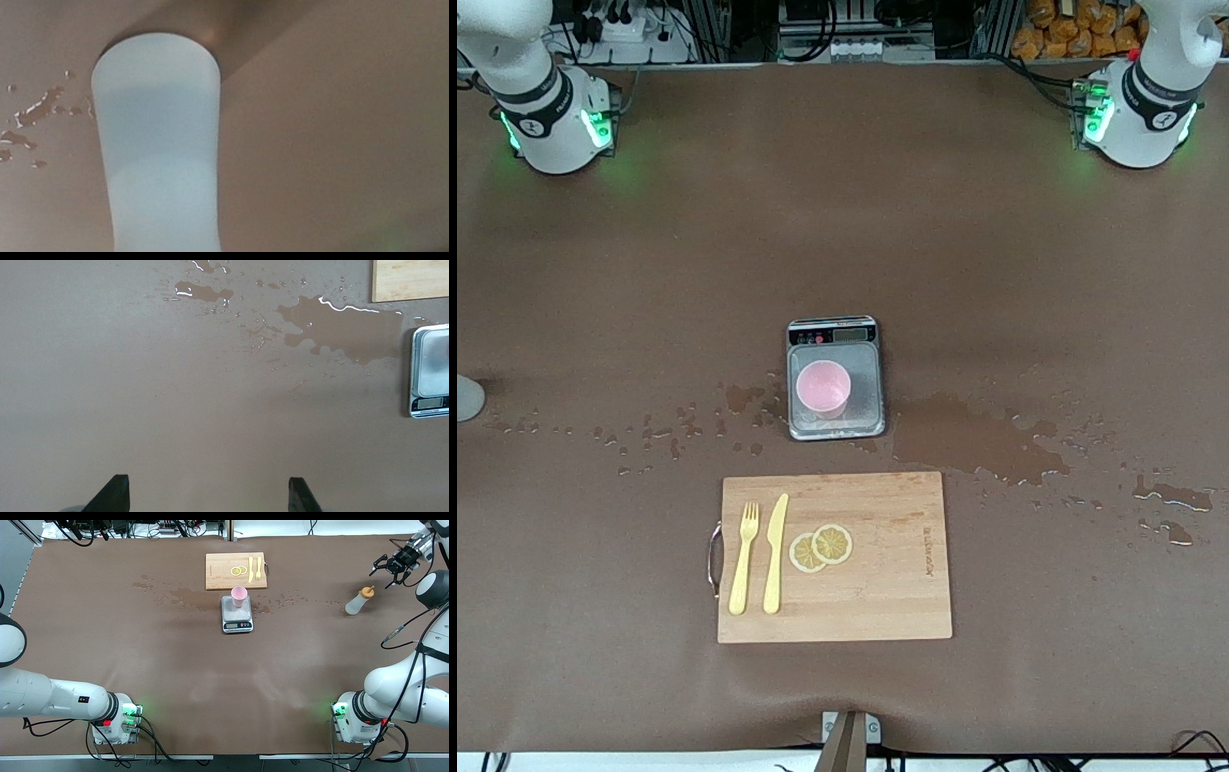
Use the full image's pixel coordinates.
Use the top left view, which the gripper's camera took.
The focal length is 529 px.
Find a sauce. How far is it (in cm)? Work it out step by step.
Pixel: (159, 204)
Edge pixels: (113, 250), (219, 244)
Apparent size = sqrt((219 - 113)^2 + (250 - 244)^2) = 106 px
Physical size ≈ 4.6 cm
Distance from the camera = focal length * physical size / apparent size = 529 * 4.6 / 106 = 23.0 cm
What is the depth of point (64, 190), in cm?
39.6
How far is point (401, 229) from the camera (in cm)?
50.0
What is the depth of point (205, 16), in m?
0.264
